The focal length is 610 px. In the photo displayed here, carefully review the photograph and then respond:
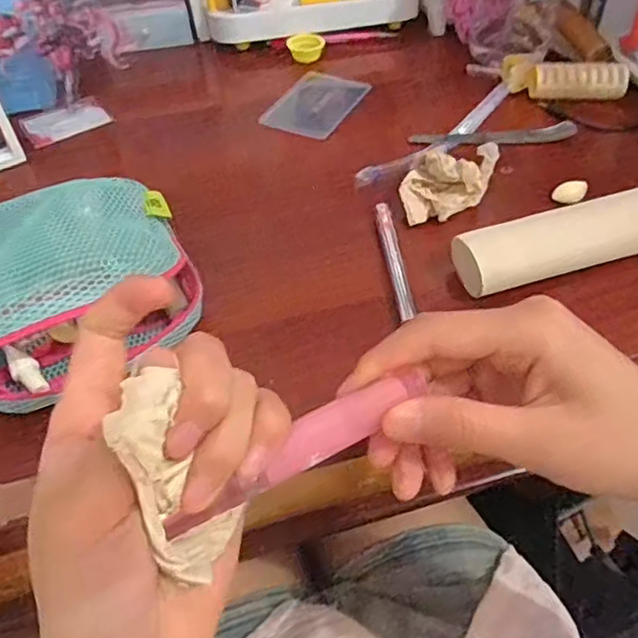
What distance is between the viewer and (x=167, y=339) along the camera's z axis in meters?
0.381

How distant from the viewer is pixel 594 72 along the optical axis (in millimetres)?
532

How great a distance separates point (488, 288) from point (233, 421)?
0.782ft

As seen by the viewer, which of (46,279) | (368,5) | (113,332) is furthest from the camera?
(368,5)

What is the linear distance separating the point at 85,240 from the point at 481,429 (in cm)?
28.6

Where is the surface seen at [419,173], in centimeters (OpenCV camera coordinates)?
(7.7, -11.2, 46.3)

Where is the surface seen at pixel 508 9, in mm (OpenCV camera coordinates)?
(186, -304, 572)

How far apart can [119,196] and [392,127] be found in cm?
45.4

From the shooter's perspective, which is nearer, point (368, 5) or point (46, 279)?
point (46, 279)

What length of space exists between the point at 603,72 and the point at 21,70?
20.05 inches

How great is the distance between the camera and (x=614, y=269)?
1.447 ft

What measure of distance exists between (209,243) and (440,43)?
40.0cm

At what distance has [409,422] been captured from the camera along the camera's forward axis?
0.214 m

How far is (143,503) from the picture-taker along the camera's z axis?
19.6cm

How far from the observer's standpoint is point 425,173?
0.463 m

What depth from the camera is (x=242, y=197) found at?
0.838 m

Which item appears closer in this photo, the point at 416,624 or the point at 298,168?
the point at 416,624

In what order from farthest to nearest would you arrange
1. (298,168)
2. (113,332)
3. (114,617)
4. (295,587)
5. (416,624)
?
(298,168) → (295,587) → (416,624) → (113,332) → (114,617)

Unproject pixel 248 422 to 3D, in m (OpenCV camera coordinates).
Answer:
(-0.023, 0.033, 0.206)

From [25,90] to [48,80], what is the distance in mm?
23

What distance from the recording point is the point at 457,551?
520 mm

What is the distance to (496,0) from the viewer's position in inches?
22.56

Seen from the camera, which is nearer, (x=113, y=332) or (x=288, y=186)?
(x=113, y=332)
